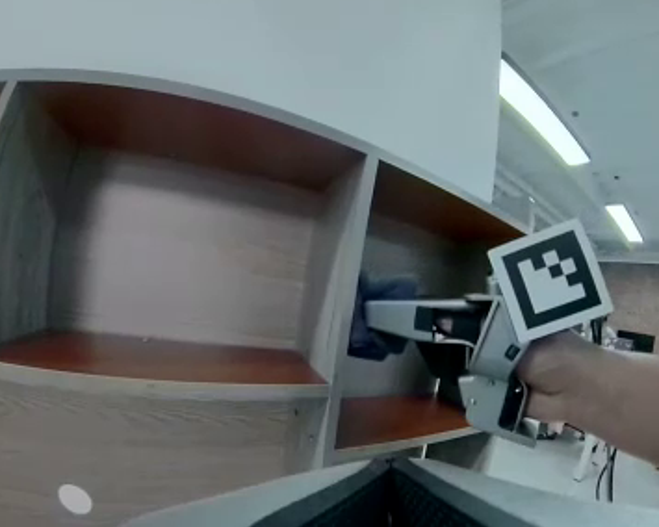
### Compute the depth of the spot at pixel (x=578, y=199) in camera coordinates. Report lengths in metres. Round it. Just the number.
2.76

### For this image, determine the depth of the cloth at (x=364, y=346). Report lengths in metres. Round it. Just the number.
0.25

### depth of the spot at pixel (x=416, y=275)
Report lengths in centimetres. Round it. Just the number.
42

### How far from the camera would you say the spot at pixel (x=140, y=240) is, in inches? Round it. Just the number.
12

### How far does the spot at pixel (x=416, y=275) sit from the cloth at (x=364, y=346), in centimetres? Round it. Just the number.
22

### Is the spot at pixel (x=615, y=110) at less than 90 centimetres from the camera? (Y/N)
N

